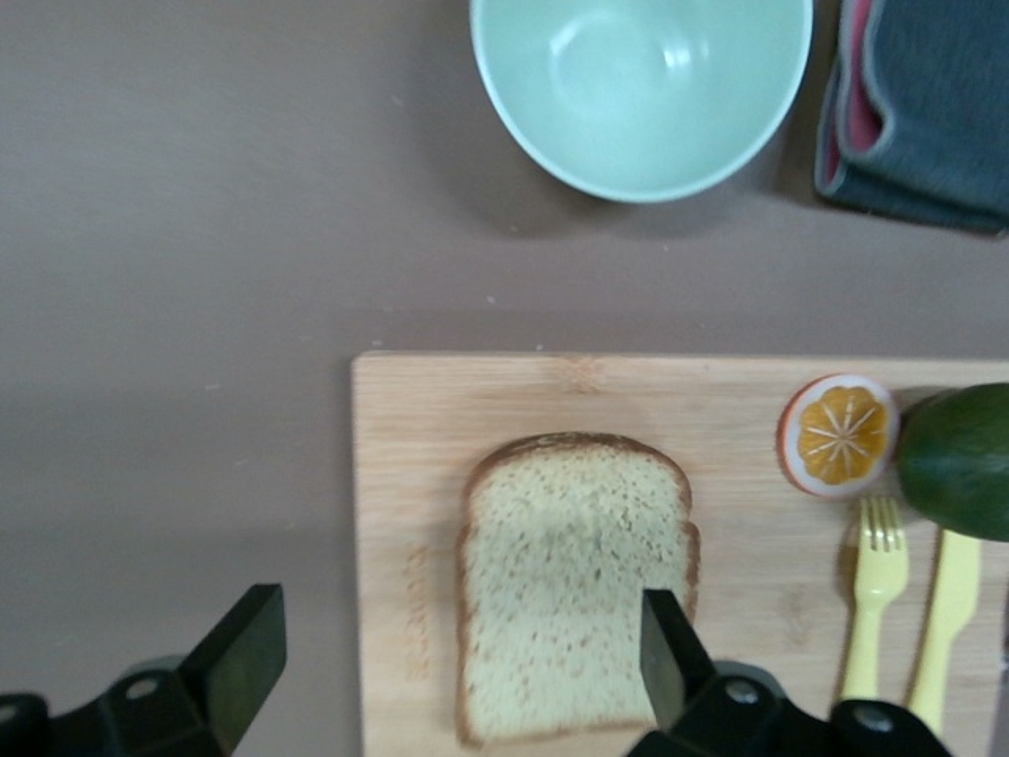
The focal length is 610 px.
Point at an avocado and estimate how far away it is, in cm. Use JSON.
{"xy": [954, 437], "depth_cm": 24.4}
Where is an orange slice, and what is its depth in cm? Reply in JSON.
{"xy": [839, 426], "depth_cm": 27.9}
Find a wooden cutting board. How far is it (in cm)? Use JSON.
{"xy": [432, 413], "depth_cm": 26.7}
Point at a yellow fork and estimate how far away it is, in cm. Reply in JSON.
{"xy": [880, 571], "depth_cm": 28.8}
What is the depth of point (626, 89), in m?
0.252
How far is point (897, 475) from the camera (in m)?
0.264
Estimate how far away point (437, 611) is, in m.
0.282
